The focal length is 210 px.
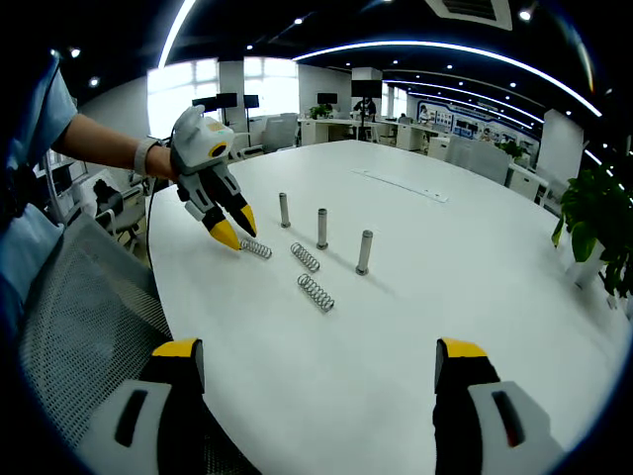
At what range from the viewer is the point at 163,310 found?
19.7 centimetres

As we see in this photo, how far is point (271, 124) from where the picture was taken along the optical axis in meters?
2.27

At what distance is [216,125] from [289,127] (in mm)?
2413

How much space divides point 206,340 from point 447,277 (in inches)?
12.18

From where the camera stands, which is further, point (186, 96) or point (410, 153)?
point (186, 96)

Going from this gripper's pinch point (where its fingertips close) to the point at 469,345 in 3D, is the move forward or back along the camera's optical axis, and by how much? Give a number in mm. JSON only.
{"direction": "back", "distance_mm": 50}

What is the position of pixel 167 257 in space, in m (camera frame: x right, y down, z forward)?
(-0.255, 0.024, 0.278)

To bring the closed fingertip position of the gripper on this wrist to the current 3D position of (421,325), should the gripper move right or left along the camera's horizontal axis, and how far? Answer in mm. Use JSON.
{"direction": "right", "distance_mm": 105}

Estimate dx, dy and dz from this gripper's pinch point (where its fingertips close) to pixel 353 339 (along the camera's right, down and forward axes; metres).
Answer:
(0.028, 0.032, 0.060)

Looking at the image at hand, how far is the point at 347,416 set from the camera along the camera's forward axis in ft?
0.41

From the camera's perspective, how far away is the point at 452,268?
0.26 m

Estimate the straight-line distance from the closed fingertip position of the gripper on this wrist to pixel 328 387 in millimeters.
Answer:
64

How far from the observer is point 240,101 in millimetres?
3708

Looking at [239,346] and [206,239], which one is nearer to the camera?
[239,346]

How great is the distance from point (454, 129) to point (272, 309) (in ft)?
25.27

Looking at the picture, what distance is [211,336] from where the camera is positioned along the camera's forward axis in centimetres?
17.9

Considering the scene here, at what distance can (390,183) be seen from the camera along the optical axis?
1.761ft

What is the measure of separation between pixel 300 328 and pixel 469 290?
227 millimetres

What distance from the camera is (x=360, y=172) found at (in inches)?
23.89

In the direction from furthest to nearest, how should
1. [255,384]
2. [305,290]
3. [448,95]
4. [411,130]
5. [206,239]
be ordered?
[448,95], [411,130], [206,239], [305,290], [255,384]

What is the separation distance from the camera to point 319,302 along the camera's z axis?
218mm

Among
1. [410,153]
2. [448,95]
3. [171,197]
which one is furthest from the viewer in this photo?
[448,95]

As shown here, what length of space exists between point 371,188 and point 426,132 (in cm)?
548.3

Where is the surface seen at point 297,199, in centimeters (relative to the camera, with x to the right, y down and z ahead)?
(-5.0, -9.6, 44.3)

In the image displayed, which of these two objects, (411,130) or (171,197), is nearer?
(171,197)

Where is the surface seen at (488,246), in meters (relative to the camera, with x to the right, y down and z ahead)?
(0.320, 0.007, 0.302)

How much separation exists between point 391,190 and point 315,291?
37.4 cm
